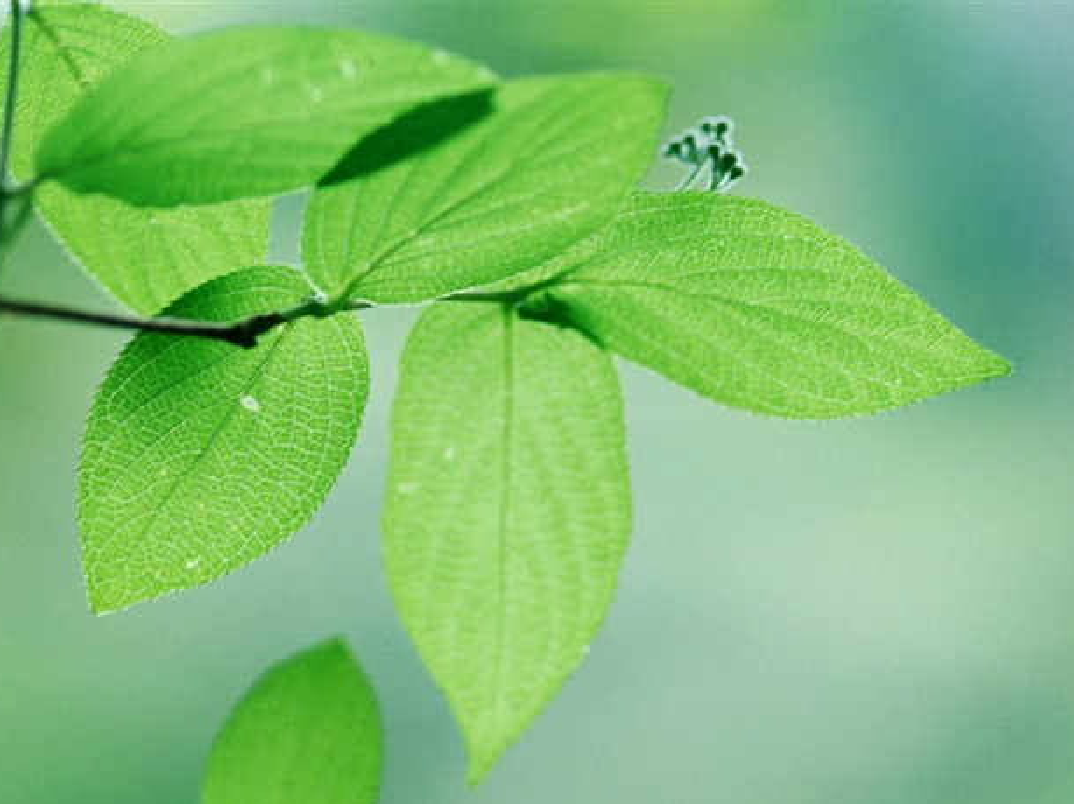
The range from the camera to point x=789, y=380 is 0.38 meters.
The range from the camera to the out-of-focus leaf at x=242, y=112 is 0.34 meters.
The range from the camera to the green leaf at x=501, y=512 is 0.37 meters.
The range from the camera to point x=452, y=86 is 0.33 meters.
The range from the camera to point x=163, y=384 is 0.39 meters.
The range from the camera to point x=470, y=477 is 0.37 meters.
